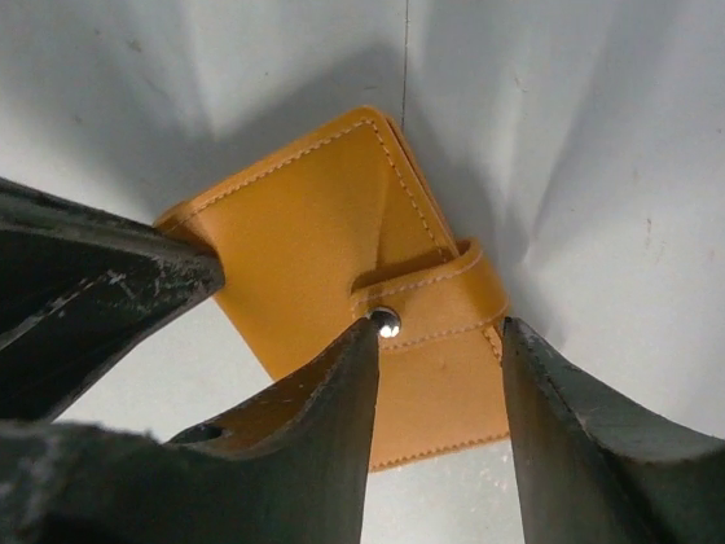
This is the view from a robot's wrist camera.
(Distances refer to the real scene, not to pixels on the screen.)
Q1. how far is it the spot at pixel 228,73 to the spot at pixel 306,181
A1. roughly 3.3 centimeters

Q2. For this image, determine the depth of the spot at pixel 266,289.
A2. roughly 16.7 centimeters

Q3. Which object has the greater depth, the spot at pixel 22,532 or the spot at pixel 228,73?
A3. the spot at pixel 228,73

